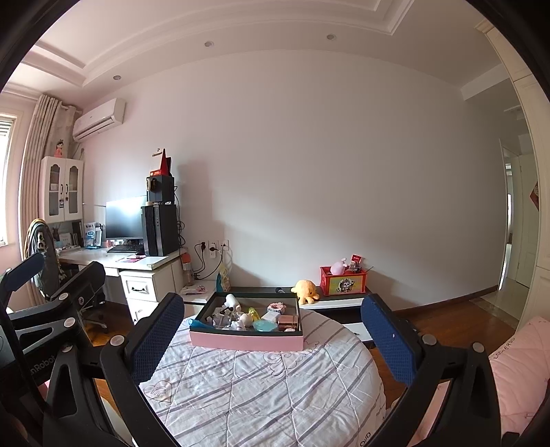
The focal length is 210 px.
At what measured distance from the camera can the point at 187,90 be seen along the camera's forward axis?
1541mm

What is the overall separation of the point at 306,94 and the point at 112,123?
78.23 inches

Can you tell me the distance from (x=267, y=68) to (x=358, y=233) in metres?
1.68

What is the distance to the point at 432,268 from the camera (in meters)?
1.61

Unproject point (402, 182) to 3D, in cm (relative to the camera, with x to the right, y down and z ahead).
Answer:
(114.6, -46.9, 155.7)

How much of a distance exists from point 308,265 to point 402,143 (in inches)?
55.05

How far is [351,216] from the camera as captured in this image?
1609 millimetres

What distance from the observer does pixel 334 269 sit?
1516mm

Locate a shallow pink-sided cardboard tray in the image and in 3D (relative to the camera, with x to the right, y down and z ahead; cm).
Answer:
(246,341), at (-5.8, 25.1, 45.9)

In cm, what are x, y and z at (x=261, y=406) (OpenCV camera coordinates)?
(-1.7, 30.1, 28.5)

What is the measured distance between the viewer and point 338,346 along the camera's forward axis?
17.79 inches

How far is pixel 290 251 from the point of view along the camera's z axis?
165.7 centimetres

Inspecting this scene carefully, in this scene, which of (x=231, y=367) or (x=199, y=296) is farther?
(x=199, y=296)

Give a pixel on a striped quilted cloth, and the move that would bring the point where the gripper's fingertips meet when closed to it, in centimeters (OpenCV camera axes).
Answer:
[261, 392], offset (-2.0, 26.2, 19.4)

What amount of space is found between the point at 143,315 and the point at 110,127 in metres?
1.98

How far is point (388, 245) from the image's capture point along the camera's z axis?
1.62 m

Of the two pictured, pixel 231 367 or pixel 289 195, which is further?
pixel 289 195

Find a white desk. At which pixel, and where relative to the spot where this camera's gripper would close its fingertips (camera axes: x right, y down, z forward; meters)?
(137, 264), offset (-0.870, 0.154, 1.047)

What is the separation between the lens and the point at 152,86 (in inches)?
60.57

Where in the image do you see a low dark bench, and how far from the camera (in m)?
(329,303), 1.354 m

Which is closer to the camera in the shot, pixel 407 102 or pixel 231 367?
pixel 231 367
